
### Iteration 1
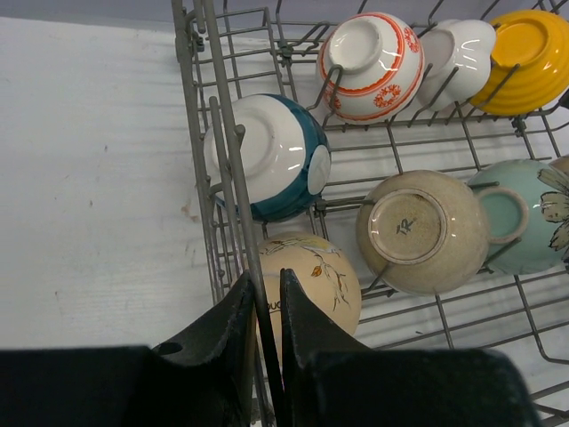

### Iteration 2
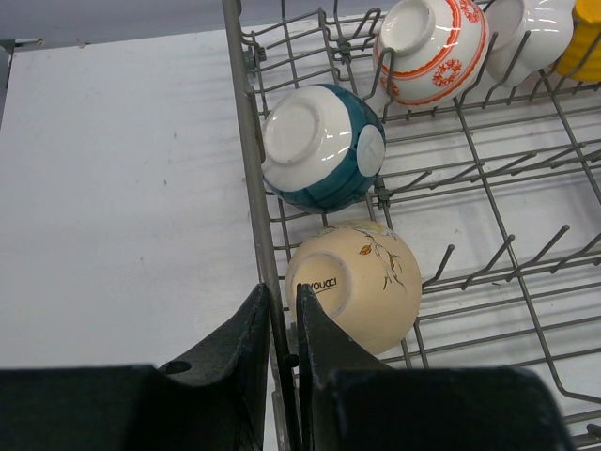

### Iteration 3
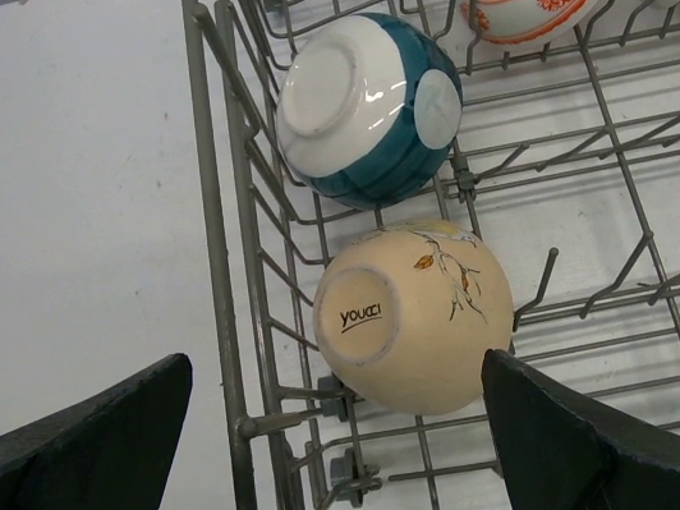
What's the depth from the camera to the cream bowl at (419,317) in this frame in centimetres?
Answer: Around 21.7 cm
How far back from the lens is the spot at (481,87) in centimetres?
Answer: Around 38.0 cm
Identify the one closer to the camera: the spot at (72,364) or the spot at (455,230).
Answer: The spot at (455,230)
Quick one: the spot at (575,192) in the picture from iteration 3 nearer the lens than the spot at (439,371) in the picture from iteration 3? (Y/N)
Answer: N
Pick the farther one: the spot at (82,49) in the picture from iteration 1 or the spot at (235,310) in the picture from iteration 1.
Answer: The spot at (82,49) in the picture from iteration 1
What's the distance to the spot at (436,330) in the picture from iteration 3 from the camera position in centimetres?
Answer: Around 21.9 cm
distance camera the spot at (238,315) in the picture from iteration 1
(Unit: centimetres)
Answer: Around 9.4 cm
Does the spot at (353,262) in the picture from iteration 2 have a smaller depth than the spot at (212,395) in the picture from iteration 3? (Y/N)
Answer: Y
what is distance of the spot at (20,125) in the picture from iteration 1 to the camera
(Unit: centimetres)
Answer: Around 29.1 cm
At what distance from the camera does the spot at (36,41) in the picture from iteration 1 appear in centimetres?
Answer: Around 31.1 cm
